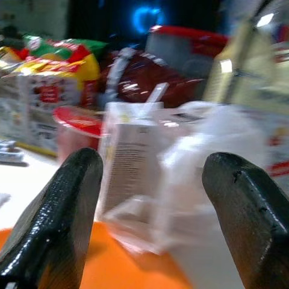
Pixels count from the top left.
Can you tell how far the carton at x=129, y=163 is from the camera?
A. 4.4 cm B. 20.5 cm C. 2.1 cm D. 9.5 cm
B. 20.5 cm

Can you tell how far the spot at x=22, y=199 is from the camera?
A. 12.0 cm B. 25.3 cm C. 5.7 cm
B. 25.3 cm

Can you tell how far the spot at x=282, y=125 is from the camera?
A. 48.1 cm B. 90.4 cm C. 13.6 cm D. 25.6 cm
D. 25.6 cm

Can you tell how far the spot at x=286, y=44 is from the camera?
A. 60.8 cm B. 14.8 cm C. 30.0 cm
C. 30.0 cm

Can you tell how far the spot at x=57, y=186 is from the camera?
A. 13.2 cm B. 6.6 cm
B. 6.6 cm

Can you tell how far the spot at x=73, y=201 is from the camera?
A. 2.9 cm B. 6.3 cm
B. 6.3 cm

